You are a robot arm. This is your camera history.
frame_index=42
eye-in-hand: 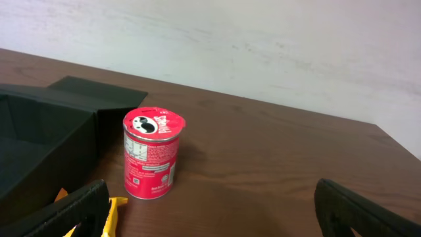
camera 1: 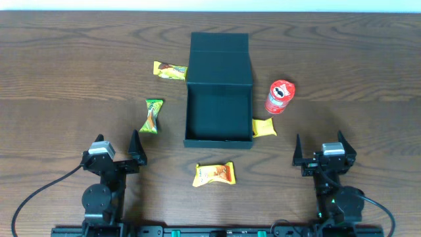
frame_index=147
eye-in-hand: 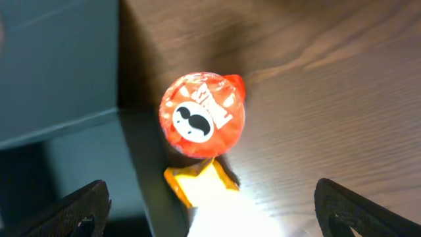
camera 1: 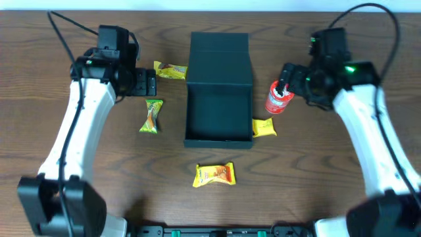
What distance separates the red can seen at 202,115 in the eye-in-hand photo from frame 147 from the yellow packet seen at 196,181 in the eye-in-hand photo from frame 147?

117 millimetres

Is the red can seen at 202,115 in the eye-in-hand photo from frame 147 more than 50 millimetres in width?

yes

